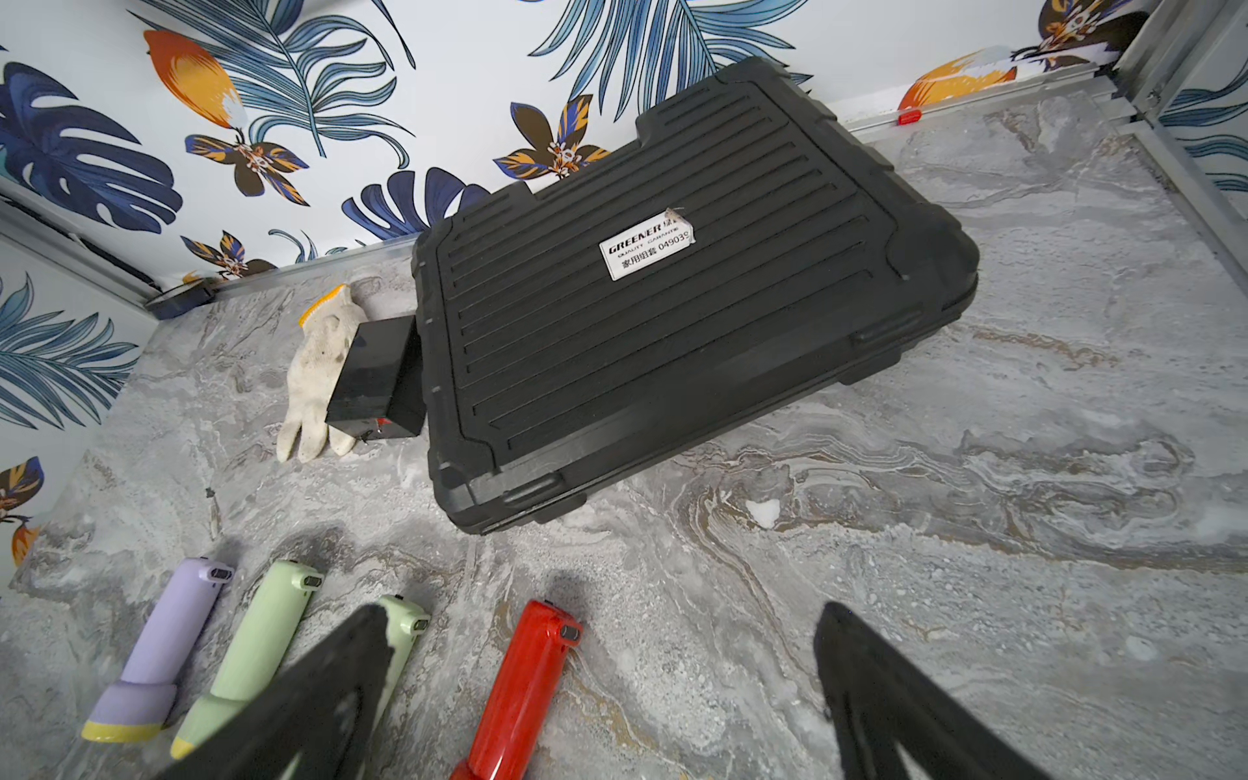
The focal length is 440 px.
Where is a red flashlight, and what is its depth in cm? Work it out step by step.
Pixel: (548, 632)
Opposite edges: (493, 688), (546, 711)
Size in the image = √((546 − 493)² + (711 − 688)²) = 58 px
Physical size ≈ 3.4 cm
Depth = focal length × physical size / size in the image = 440 × 3.4 / 58 = 25.8 cm
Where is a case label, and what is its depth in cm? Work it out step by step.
Pixel: (660, 236)
Opposite edges: (606, 263), (689, 222)
Size in the image = √((689 − 606)² + (263 − 222)²) = 93 px
Physical size ≈ 6.6 cm
Depth = focal length × physical size / size in the image = 440 × 6.6 / 93 = 31.2 cm
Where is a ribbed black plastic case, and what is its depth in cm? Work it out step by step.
Pixel: (582, 372)
Opposite edges: (424, 393), (896, 175)
Size in the image = √((896 − 424)² + (393 − 175)²) = 520 px
Physical size ≈ 35.0 cm
Depth = focal length × physical size / size in the image = 440 × 35.0 / 520 = 29.6 cm
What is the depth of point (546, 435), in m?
0.28
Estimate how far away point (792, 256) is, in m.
0.28
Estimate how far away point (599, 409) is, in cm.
27.3
